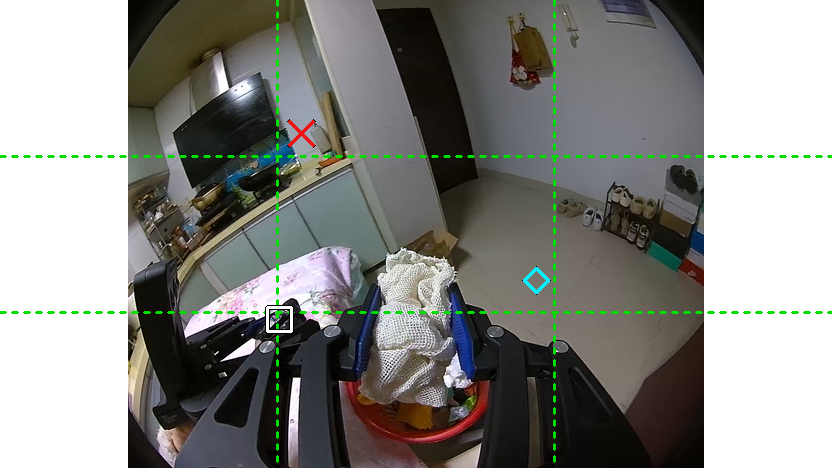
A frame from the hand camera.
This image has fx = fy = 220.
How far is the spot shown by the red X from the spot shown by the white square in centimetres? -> 167.8 cm.
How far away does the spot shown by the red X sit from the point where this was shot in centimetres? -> 140.2 cm.
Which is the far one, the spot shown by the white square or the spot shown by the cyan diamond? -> The spot shown by the cyan diamond.
